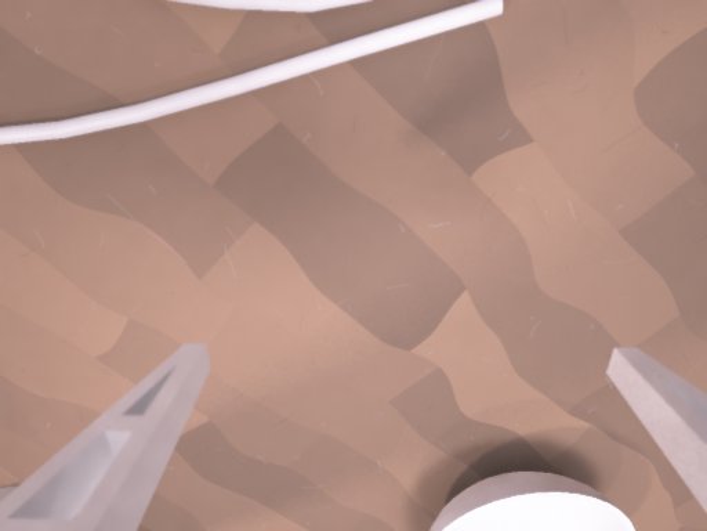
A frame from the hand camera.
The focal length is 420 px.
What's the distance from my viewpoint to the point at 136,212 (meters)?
roughly 0.166 meters
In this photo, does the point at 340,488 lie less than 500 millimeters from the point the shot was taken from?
yes
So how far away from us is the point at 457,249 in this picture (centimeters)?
roughly 17.7 centimeters
